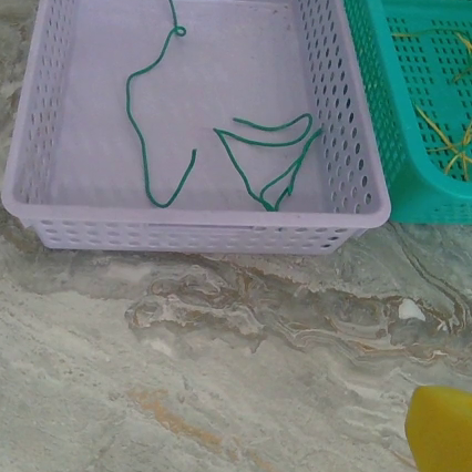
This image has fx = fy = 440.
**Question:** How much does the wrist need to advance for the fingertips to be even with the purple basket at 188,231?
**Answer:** About 0.208 meters.

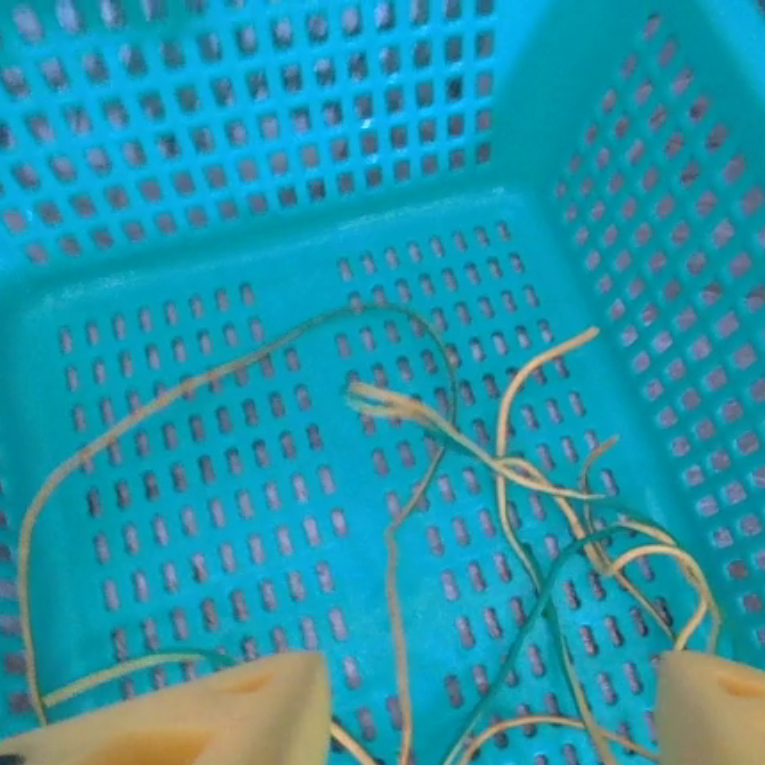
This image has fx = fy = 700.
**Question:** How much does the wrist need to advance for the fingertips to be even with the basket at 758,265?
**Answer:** About 0.112 meters.

